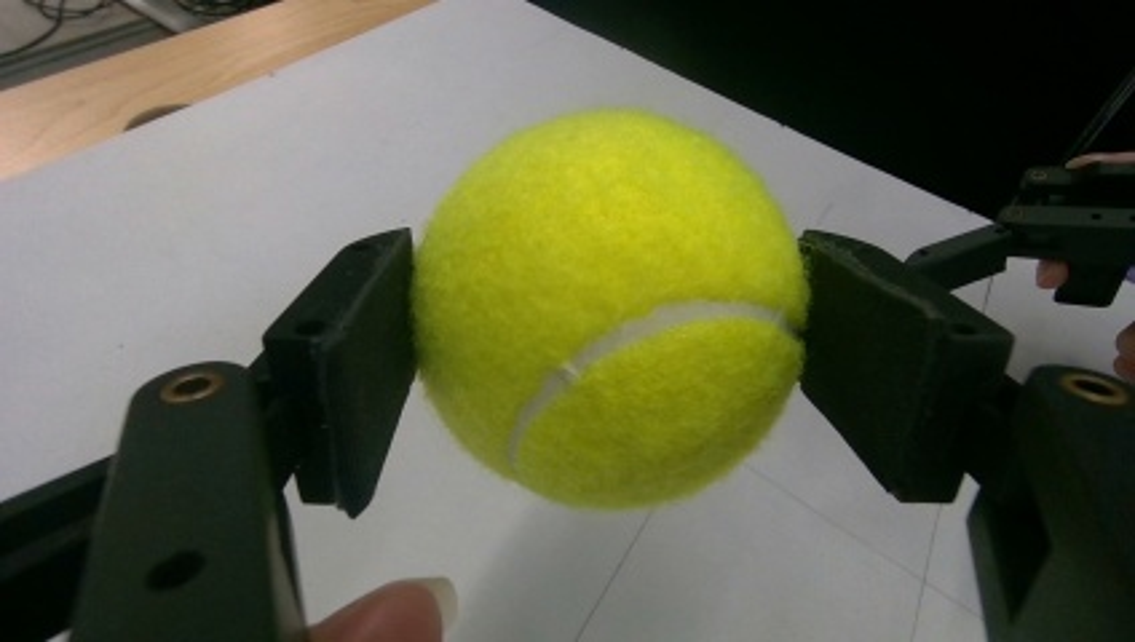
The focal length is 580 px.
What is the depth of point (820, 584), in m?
0.197
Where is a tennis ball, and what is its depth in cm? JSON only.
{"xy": [611, 287], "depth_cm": 6.6}
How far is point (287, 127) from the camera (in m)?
0.303
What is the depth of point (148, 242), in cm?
24.1
